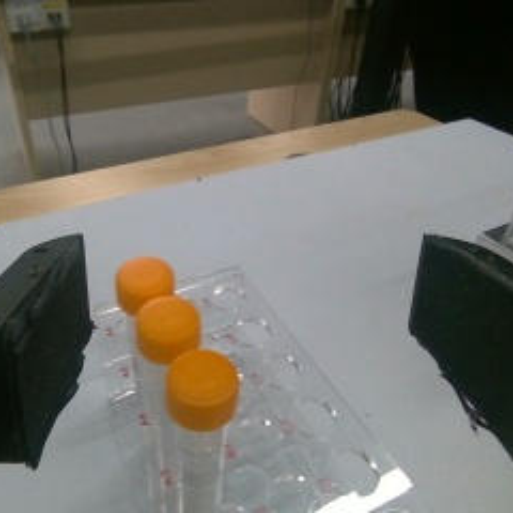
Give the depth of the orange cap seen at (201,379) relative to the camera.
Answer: Estimated at 128 mm.
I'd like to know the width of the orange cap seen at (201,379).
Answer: roughly 19 mm
